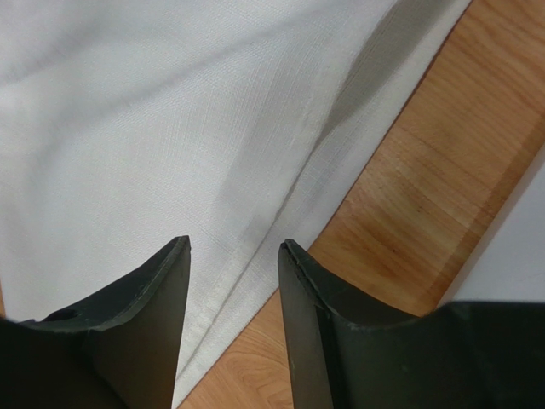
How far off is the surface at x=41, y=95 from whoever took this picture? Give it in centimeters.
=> 23.1 cm.
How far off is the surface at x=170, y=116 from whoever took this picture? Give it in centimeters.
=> 19.1 cm.
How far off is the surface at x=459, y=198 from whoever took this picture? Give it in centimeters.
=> 14.5 cm.
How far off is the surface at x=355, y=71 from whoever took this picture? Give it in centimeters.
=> 15.3 cm.
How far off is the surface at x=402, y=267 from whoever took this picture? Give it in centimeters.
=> 15.5 cm.
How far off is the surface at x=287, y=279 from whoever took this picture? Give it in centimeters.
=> 11.5 cm.
